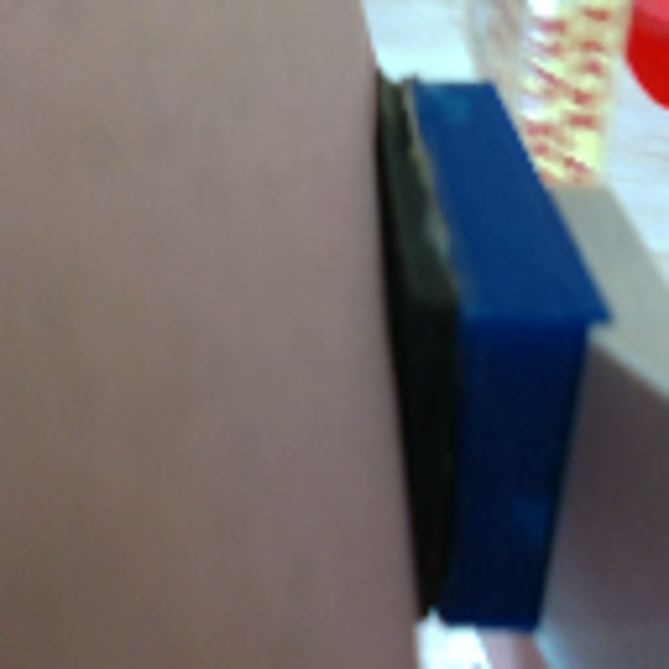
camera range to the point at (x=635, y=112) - 371 millimeters
